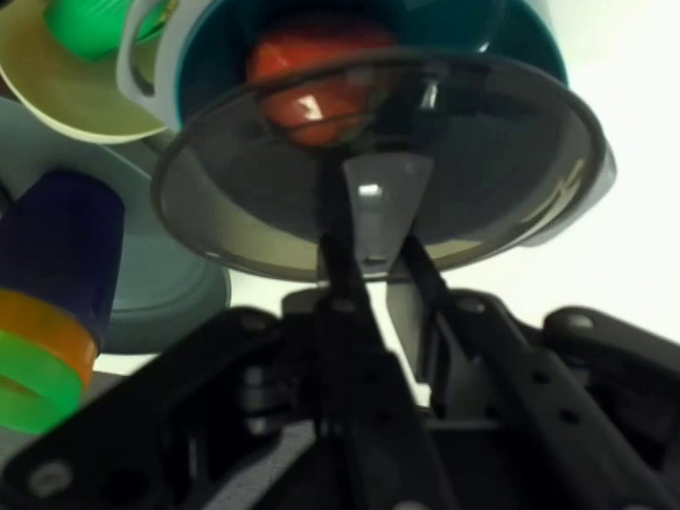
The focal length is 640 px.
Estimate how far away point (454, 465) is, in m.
0.088
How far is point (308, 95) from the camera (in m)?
0.140
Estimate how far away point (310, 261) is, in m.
0.192
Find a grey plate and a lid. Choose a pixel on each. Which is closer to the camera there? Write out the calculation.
Grey plate: pixel (172, 288), depth: about 39.0 cm
Lid: pixel (250, 189), depth: about 16.9 cm
Compare the depths: 16.9 < 39.0
Answer: lid
